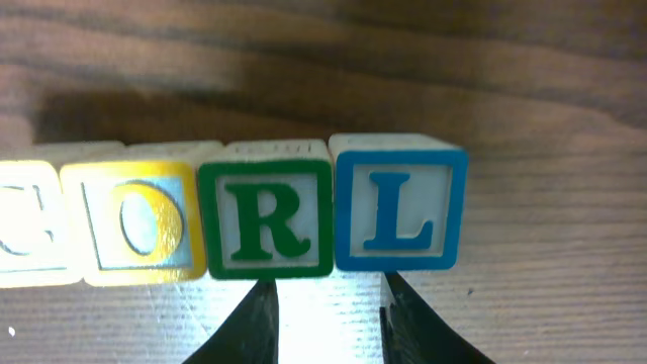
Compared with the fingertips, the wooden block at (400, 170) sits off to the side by 2 centimetres right.
